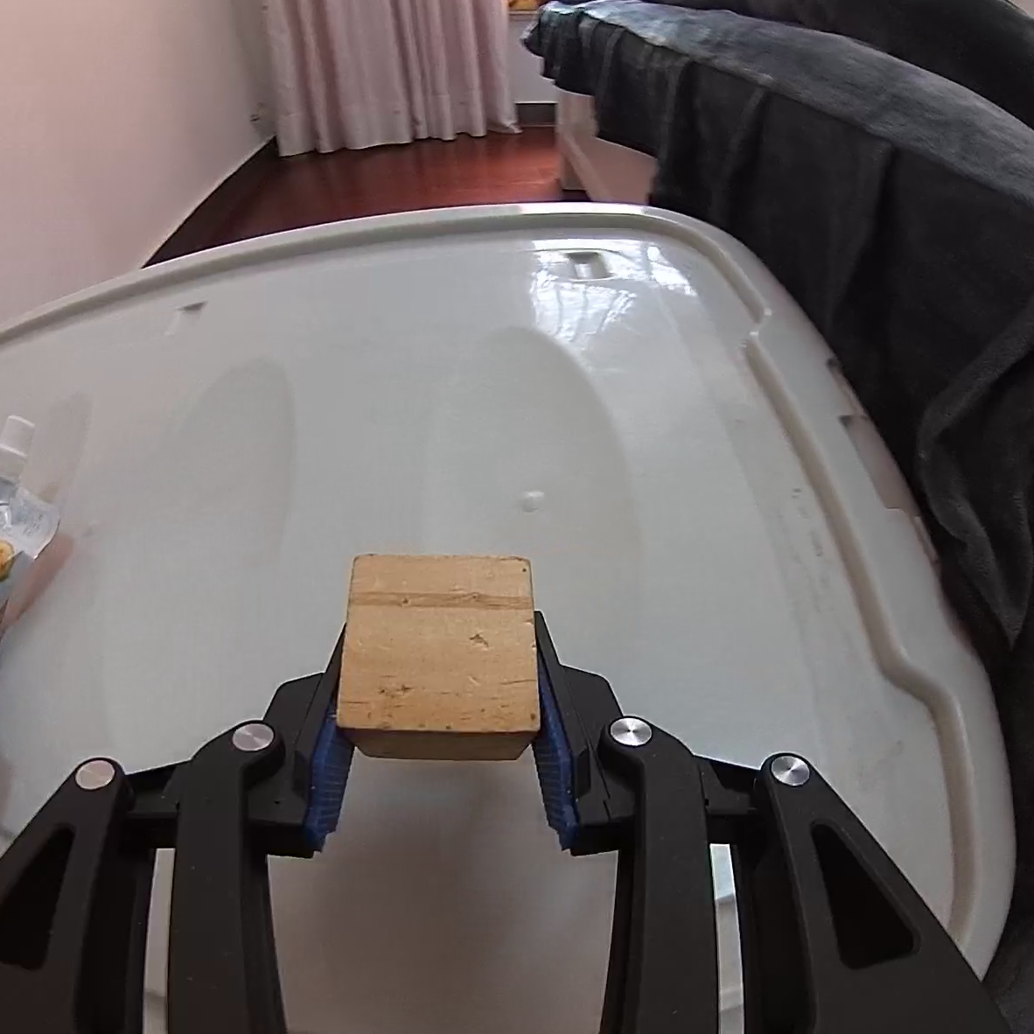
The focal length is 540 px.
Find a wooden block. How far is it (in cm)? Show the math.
Position in the image: (441, 632)
Opposite edges: (342, 656), (536, 658)
Size in pixels = √((536 − 342)² + (658 − 656)²) = 194 px
Actual size ≈ 3.4 cm
Distance from the camera = focal length × actual size ÷ size in pixels = 540 × 3.4 ÷ 194 = 9.5 cm
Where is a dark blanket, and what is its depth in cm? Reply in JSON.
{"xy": [737, 108], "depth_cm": 23.2}
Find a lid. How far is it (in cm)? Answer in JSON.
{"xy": [597, 392], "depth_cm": 20.0}
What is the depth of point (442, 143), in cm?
154.0
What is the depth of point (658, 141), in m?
0.351
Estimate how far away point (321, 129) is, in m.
1.473
